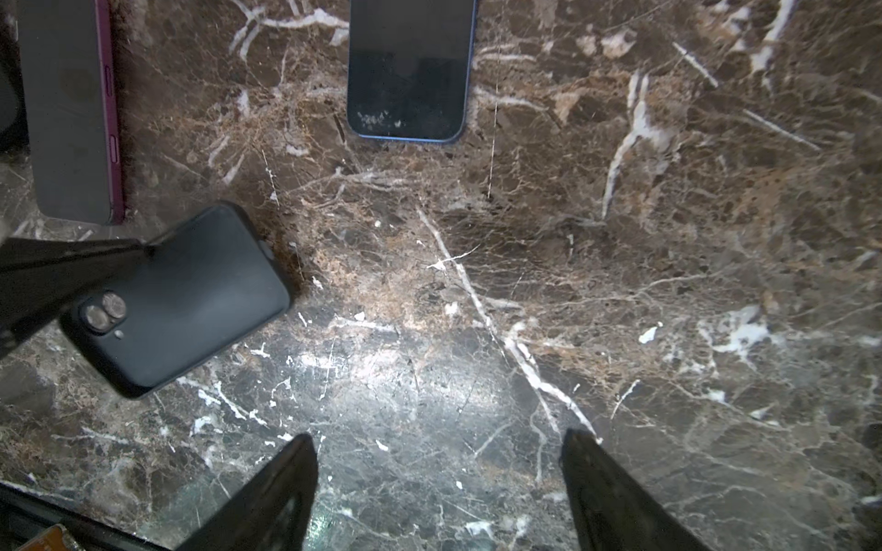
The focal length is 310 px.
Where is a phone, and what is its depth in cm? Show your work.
Pixel: (411, 39)
Edges: (348, 67), (469, 71)
Size in the image = sqrt((469 - 348)**2 + (71 - 67)**2) = 121 px
Physical size ~ 7.0 cm
Distance = focal length * physical size / size in the image = 310 * 7.0 / 121 = 17.9 cm
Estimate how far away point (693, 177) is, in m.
0.161
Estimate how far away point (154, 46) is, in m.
0.205
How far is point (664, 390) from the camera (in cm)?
17.6
